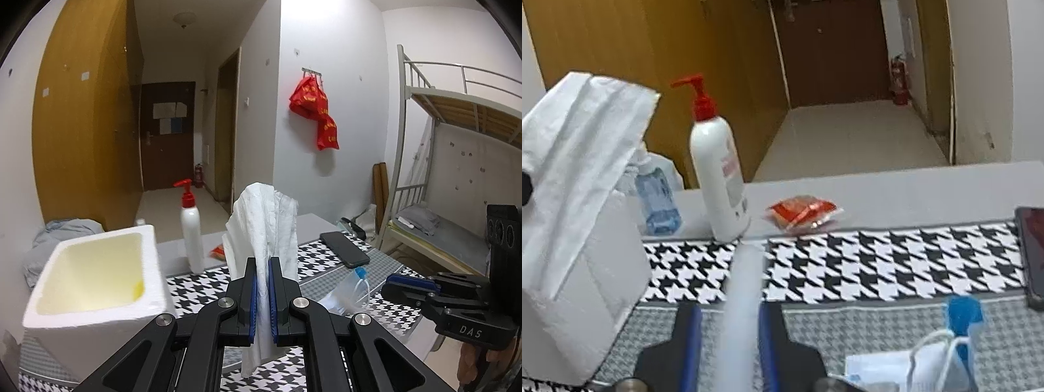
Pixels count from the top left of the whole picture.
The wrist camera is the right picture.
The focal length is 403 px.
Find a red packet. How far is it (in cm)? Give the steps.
Location: (803, 210)
Edge pixels: (770, 218), (836, 206)
Size in the image = √((836 − 770)² + (218 − 206)²) = 67 px
True size ≈ 8.4 cm
Depth = focal length × true size ÷ size in the image = 403 × 8.4 ÷ 67 = 50.5 cm
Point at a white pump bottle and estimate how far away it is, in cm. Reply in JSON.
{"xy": [718, 169], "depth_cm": 45.2}
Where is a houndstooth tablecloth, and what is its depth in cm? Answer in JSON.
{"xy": [857, 267], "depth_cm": 39.1}
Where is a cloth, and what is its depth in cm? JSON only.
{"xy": [576, 169], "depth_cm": 18.9}
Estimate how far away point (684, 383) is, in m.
0.09
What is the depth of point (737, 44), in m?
2.48
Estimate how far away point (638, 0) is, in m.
1.36
